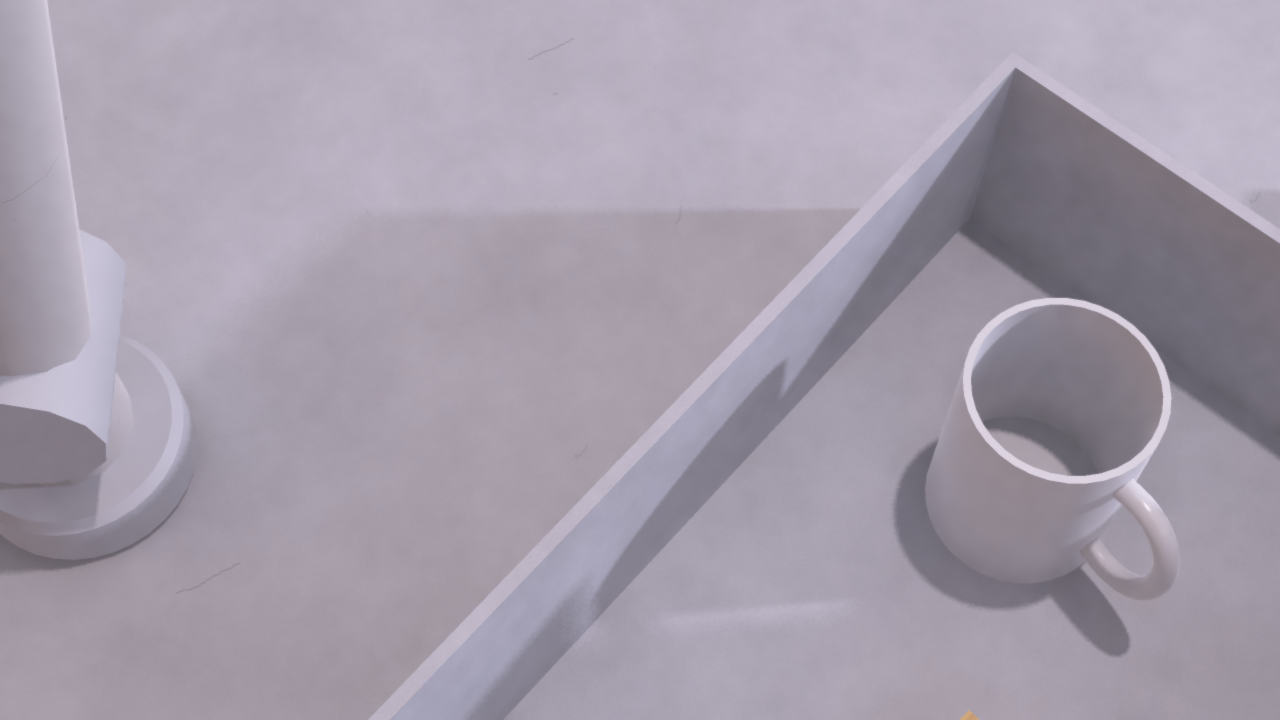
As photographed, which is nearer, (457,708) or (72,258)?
(72,258)

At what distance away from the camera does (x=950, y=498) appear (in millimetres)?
761

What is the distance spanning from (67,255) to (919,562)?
36.6cm

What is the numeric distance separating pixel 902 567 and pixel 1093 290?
0.157 meters

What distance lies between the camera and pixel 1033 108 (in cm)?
77.3

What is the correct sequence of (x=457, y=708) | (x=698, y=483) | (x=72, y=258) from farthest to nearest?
(x=698, y=483), (x=457, y=708), (x=72, y=258)

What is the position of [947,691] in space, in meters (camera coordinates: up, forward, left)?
(-0.134, 0.764, -0.125)

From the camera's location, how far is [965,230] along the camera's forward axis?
863 millimetres

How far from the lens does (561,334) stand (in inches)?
33.13

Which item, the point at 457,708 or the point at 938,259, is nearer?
the point at 457,708

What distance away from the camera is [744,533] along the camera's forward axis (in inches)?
31.30

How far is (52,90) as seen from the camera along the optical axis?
565mm

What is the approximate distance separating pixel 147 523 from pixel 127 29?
268 millimetres

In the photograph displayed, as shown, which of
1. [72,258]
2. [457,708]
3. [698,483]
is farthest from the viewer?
[698,483]

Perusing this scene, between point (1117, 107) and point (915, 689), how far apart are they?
309 mm

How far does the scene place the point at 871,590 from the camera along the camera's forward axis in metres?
0.783

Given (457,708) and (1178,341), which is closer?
(457,708)

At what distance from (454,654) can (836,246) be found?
0.214 meters

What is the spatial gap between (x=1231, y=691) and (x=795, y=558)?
18.4 cm

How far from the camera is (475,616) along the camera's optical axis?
65.5cm

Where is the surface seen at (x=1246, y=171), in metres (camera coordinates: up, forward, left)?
(0.088, 0.881, -0.284)

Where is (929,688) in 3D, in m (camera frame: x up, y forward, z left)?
(-0.133, 0.764, -0.117)

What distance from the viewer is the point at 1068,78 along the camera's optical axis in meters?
0.905
